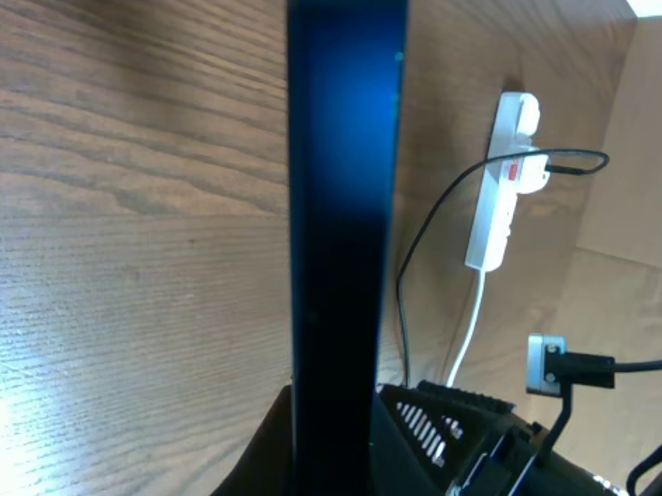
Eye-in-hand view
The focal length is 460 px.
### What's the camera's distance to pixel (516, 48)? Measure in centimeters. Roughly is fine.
51 centimeters

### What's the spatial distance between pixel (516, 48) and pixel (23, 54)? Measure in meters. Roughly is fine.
0.48 meters

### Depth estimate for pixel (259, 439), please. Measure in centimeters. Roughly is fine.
7 centimeters

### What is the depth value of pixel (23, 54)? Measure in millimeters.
198 millimeters

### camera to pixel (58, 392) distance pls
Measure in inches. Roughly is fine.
10 inches

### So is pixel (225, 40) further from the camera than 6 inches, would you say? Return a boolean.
true

